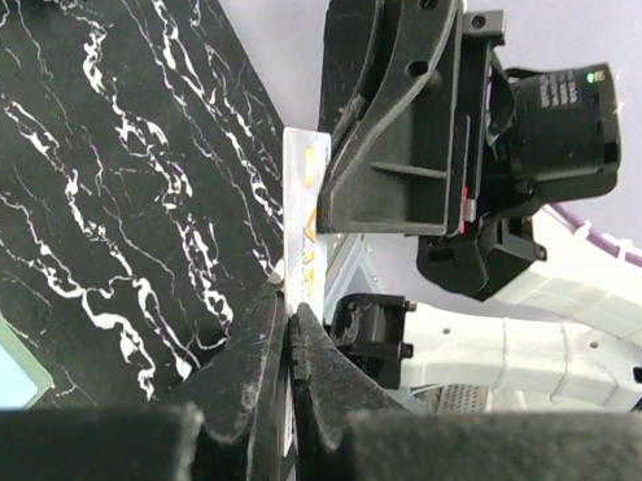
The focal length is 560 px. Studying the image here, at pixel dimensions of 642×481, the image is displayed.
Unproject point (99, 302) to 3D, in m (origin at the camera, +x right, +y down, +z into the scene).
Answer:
(-0.166, 0.047, 0.412)

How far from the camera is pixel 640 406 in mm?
455

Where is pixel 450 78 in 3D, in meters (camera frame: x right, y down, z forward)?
(0.052, -0.065, 0.227)

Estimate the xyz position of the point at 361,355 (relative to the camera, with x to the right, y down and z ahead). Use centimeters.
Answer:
(3.5, 10.1, 49.3)

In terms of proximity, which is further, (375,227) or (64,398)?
(64,398)

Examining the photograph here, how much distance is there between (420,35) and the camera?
22.0cm

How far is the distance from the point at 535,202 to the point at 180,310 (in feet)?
0.992

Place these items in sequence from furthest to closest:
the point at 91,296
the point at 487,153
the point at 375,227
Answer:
the point at 91,296, the point at 487,153, the point at 375,227

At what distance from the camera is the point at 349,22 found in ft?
0.771

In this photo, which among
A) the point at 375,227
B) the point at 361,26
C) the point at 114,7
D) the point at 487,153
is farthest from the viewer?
the point at 114,7

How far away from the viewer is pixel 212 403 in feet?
0.263

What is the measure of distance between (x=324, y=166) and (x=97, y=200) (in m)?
0.310

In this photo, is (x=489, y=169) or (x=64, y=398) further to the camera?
(x=64, y=398)

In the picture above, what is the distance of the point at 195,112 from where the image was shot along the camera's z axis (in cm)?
56.3

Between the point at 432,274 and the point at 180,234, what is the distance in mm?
249

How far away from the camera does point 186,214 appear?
0.518 metres

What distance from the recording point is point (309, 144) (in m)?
0.161

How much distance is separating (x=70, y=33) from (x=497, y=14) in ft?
1.171

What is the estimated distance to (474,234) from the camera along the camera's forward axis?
0.334 m

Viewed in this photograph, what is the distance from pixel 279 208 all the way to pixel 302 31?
0.218m

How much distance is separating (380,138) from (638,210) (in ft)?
1.931

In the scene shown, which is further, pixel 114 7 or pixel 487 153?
pixel 114 7

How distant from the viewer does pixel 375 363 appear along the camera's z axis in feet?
1.616
